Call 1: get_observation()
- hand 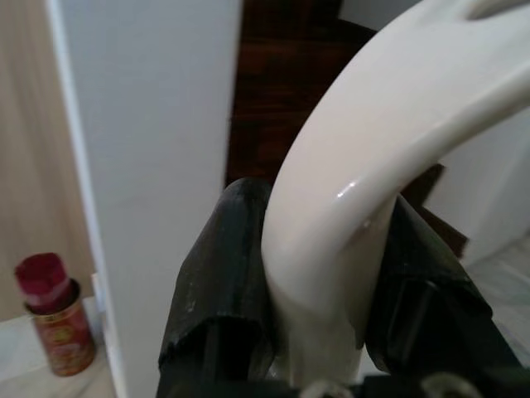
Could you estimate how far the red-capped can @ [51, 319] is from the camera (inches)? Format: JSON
{"result_in": 29.9}
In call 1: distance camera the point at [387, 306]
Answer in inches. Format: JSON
{"result_in": 2.4}
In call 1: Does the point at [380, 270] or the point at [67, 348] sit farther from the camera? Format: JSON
{"result": "point at [67, 348]"}
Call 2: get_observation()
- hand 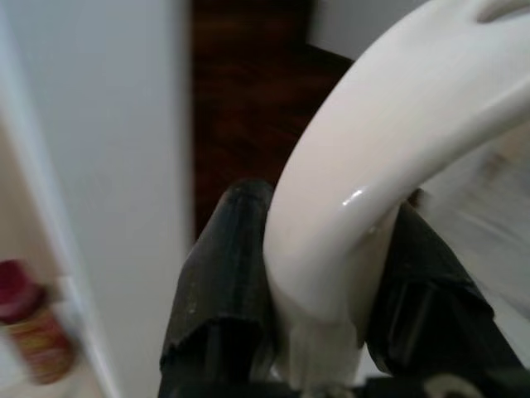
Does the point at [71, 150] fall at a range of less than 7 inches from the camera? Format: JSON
{"result": false}
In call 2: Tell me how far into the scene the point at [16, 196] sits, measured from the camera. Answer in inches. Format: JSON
{"result_in": 31.4}
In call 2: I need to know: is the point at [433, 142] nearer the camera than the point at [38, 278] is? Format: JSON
{"result": true}
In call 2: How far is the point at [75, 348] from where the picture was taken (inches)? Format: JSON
{"result_in": 35.4}
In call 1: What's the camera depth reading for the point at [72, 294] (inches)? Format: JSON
{"result_in": 30.9}
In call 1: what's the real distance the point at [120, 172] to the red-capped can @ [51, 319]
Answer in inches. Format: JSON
{"result_in": 24.7}
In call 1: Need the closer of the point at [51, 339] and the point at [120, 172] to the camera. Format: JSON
{"result": "point at [120, 172]"}
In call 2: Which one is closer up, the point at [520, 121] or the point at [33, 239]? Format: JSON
{"result": "point at [520, 121]"}
